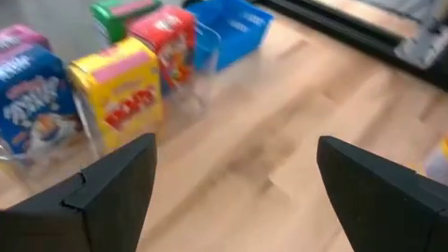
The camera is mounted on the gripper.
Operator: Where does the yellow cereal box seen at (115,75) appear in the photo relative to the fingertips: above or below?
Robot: above
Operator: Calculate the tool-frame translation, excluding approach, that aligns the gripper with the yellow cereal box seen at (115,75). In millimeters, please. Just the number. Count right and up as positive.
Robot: [-95, -21]
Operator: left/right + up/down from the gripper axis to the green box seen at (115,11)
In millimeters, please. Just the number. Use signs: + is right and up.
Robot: [-121, 25]
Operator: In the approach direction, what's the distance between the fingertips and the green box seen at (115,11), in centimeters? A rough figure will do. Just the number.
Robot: 26
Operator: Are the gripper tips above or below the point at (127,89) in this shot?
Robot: below
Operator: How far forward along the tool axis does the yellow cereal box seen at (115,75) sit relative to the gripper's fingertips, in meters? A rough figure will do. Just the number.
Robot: 0.16
